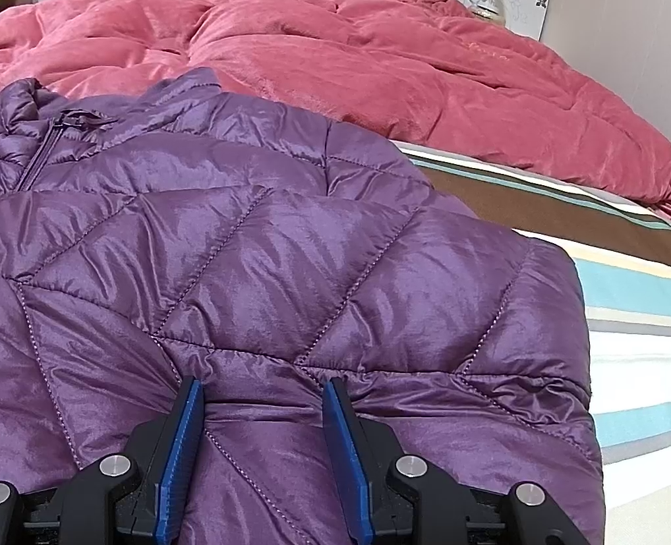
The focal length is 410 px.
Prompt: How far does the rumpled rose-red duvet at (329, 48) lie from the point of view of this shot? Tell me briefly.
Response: I'd say 0.46m.

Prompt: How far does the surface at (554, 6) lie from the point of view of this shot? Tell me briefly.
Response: I'd say 1.68m.

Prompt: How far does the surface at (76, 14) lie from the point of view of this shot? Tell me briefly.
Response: I'd say 0.53m.

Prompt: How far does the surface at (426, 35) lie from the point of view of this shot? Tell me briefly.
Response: I'd say 0.61m.

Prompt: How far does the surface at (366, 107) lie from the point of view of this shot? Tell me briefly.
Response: I'd say 0.39m.

